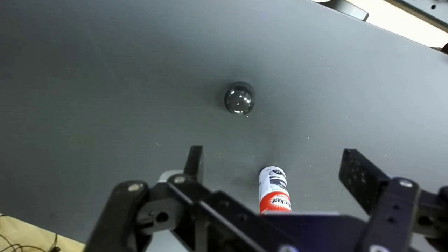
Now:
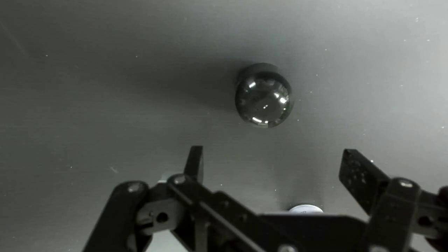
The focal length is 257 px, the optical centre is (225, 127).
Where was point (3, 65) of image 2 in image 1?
[102, 84]
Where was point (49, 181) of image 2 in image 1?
[118, 151]
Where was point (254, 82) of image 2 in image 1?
[233, 91]
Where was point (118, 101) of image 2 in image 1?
[162, 103]
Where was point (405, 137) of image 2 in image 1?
[325, 123]
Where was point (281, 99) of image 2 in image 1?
[247, 100]
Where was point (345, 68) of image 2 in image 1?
[286, 83]
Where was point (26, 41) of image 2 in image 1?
[116, 71]
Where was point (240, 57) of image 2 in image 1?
[228, 78]
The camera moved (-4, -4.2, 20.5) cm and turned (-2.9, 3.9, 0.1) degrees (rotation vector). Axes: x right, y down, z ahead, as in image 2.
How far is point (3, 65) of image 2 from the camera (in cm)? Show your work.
Match in image 1: (102, 84)
Lens distortion: small
Without the rotation = (102, 84) rotated by (2.9, -3.9, -0.1) degrees = (78, 69)
Parallax in x = 78 - 3 = 75 px
Pixels from centre = 78 - 225 = -147 px
Depth = (focal length * move right - pixels from centre * move ahead) / parallax = (257 * (-4) - (-147) * 20.5) / 75 = (-1028 - (-3013.5)) / 75 = 1985.5 / 75 = 26.5 cm
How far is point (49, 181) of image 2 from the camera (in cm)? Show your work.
Match in image 1: (118, 151)
Lens distortion: small
Without the rotation = (118, 151) rotated by (2.9, -3.9, -0.1) degrees = (97, 139)
Parallax in x = 97 - 49 = 48 px
Pixels from centre = 97 - 225 = -128 px
Depth = (focal length * move right - pixels from centre * move ahead) / parallax = (257 * (-4) - (-128) * 20.5) / 48 = (-1028 - (-2624)) / 48 = 1596 / 48 = 33.2 cm
